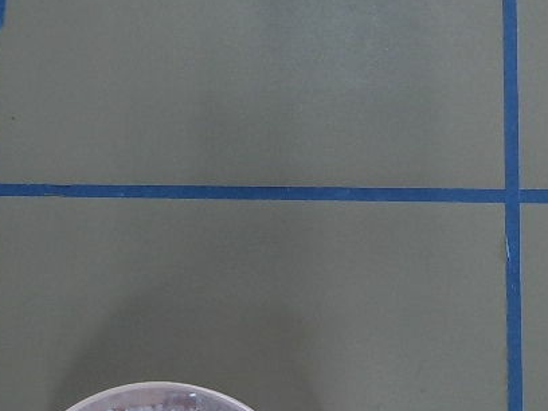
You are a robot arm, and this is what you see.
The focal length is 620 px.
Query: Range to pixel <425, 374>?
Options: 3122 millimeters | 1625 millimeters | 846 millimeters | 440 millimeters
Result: 440 millimeters
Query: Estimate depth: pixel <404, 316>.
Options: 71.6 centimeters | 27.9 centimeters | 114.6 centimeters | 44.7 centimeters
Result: 44.7 centimeters
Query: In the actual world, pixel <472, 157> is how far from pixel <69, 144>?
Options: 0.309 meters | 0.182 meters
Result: 0.309 meters
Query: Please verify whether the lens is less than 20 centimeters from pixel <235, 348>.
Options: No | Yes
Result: No
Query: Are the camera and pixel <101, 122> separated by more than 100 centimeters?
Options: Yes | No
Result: No
